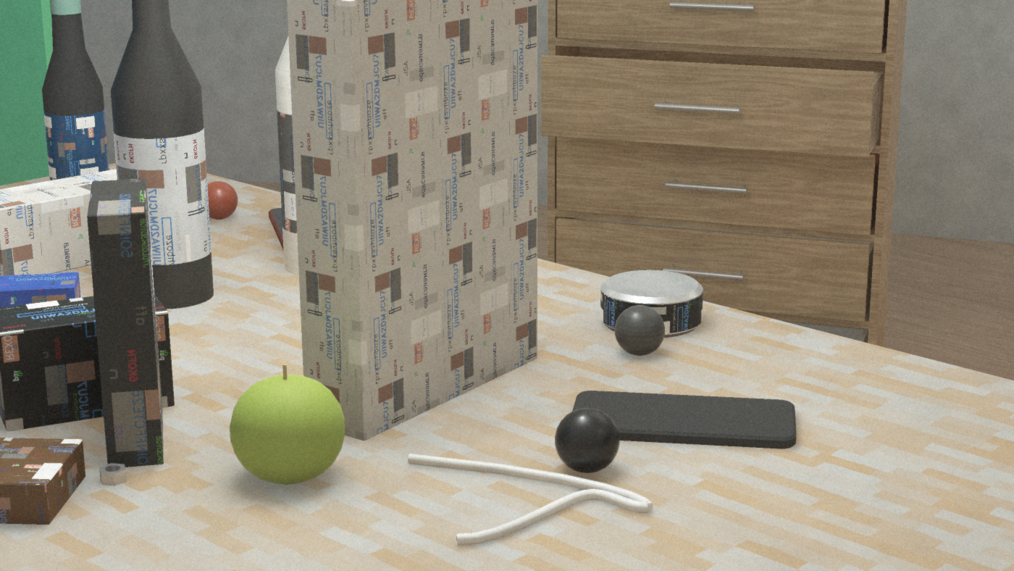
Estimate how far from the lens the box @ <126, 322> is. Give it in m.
Maybe 1.07m.
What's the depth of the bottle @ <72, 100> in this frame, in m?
Roughly 1.65m from the viewpoint.
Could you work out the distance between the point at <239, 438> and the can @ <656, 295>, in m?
About 0.42m, straight-line.
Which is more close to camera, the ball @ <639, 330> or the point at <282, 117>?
Looks like the ball @ <639, 330>.
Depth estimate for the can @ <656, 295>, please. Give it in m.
Close to 1.34m.
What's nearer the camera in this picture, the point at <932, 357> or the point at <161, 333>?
It's the point at <161, 333>.
